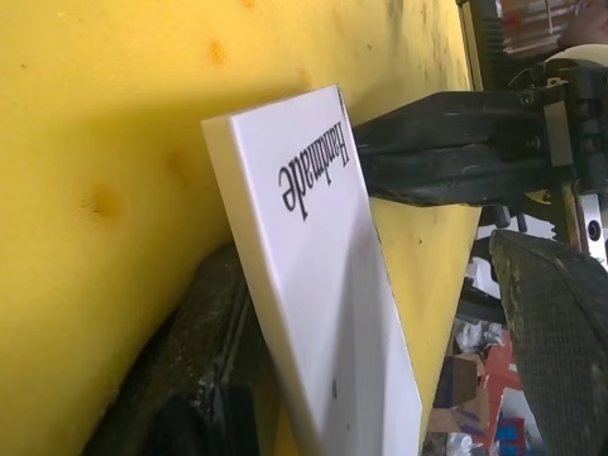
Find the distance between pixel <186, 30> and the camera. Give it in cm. Looks like 8.0 cm.
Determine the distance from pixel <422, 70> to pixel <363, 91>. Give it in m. Approximately 0.085 m.
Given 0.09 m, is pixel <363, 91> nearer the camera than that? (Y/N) N
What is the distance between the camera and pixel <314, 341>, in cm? That's 6.2 cm.
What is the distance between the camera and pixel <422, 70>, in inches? Estimated at 8.5 in.
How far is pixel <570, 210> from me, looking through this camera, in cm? Pixel <570, 210> sits about 14.7 cm away.
